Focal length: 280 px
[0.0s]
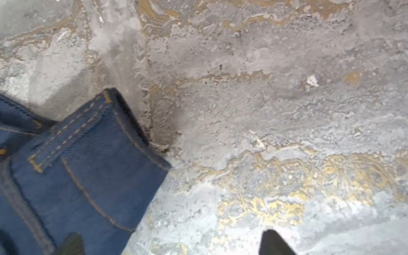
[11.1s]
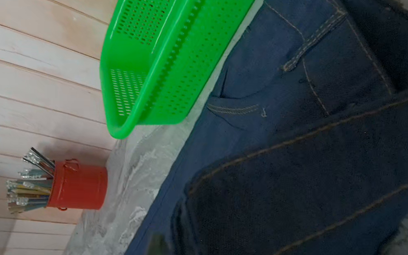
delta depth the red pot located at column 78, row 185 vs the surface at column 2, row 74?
About 9.3 centimetres.
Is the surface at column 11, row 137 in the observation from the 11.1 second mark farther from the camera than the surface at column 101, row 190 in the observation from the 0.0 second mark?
Yes.
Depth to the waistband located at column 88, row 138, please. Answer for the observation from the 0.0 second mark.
About 15.3 centimetres.
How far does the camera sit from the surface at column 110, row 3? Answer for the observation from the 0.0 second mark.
About 17.0 centimetres.
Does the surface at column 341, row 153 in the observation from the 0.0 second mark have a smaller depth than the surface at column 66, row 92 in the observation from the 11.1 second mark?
Yes.
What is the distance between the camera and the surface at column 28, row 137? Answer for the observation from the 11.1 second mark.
About 57.3 centimetres.
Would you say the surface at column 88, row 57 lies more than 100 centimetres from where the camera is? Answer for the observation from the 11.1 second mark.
No.
